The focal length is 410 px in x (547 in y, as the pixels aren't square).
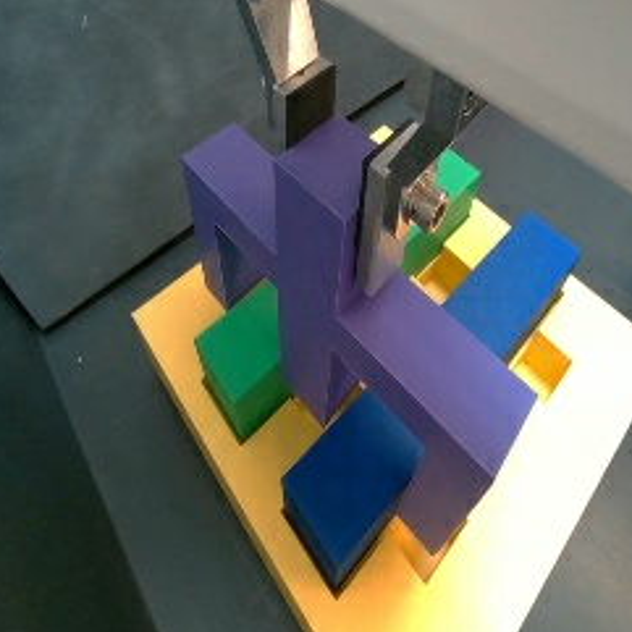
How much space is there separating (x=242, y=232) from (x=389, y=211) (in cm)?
7.7

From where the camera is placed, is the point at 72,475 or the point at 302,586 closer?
the point at 302,586

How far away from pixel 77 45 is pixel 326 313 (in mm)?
289

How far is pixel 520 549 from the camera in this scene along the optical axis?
0.191m

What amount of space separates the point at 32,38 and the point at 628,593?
1.550 ft

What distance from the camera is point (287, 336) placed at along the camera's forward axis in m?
0.183

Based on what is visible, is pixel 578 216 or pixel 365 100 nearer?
pixel 578 216

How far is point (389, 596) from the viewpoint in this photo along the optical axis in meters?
0.183

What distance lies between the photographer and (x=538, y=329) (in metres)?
0.250

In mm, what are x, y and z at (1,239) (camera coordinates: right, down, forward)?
(-227, -41, 290)

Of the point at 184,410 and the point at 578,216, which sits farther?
the point at 578,216

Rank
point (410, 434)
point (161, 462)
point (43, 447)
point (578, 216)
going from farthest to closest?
point (578, 216) > point (161, 462) > point (43, 447) > point (410, 434)

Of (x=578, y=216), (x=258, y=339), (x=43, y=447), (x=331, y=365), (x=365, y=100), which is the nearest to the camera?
(x=331, y=365)

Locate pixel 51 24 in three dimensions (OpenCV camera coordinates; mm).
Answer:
(-197, -162, 299)

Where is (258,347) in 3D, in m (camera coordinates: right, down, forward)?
(-0.029, 0.012, 0.210)

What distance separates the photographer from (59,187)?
0.306 metres

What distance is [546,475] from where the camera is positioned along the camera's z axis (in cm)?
20.8

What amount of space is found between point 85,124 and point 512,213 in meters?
0.368

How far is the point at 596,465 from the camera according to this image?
0.210 m

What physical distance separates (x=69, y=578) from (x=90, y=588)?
1.3cm

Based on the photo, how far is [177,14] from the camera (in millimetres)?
341

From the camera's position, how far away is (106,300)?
32.7 cm

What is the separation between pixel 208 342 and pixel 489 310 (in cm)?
14.9
